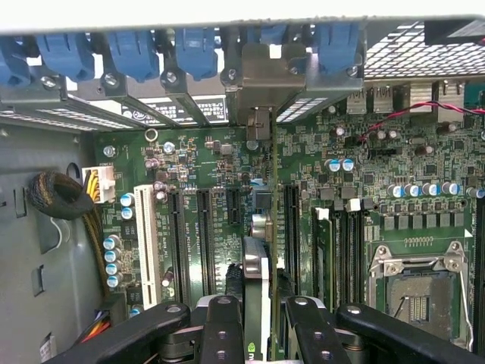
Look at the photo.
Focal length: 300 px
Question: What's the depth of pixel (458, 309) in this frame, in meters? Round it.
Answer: 0.23 meters or so.

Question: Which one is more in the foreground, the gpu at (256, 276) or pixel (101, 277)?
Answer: That's the gpu at (256, 276).

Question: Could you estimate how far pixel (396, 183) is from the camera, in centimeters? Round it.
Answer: About 22 centimeters.

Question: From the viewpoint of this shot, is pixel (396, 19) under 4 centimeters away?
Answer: no

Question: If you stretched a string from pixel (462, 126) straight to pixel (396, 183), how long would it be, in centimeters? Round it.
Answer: About 6 centimeters, straight-line.

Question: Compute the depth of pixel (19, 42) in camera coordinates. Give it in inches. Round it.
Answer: It's about 4 inches away.

